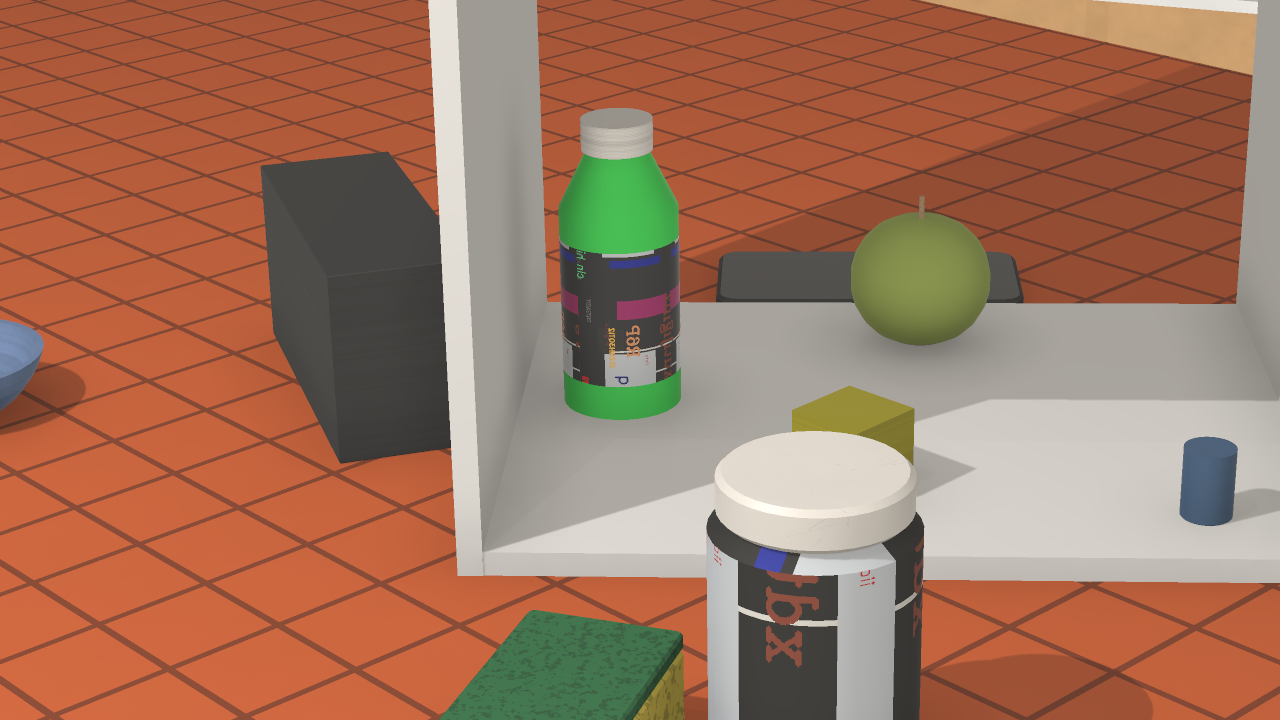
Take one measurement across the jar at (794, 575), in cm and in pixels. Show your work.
Actual span ≈ 6.7 cm
Edges: (707, 575), (922, 575)
Span in pixels = 922 - 707 = 215 px
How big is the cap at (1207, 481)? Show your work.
Actual span ≈ 3.3 cm
Edges: (1205, 525), (1211, 437)
Span in pixels = √((1211 - 1205)² + (525 - 437)²) = 88 px
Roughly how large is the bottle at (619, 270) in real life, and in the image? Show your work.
Actual span ≈ 13.0 cm
Edges: (616, 108), (622, 419)
Span in pixels = √((622 - 616)² + (419 - 108)²) = 311 px
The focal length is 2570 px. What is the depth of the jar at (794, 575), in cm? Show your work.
Depth = focal length × actual span / span in pixels = 2570 × 6.7 / 215 = 80.1 cm
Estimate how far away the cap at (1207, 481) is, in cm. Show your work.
Depth = focal length × actual span / span in pixels = 2570 × 3.3 / 88 = 96.4 cm
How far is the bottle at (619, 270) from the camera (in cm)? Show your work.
Depth = focal length × actual span / span in pixels = 2570 × 13.0 / 311 = 107.4 cm
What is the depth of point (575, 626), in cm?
86.0
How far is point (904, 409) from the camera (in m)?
1.00
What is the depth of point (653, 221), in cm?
105.6
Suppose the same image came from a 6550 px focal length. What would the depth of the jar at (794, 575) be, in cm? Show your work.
Depth = focal length × actual span / span in pixels = 6550 × 6.7 / 215 = 204.1 cm
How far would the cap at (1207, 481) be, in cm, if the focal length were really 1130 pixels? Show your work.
Depth = focal length × actual span / span in pixels = 1130 × 3.3 / 88 = 42.4 cm
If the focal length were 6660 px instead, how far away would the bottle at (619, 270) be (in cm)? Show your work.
Depth = focal length × actual span / span in pixels = 6660 × 13.0 / 311 = 278.4 cm
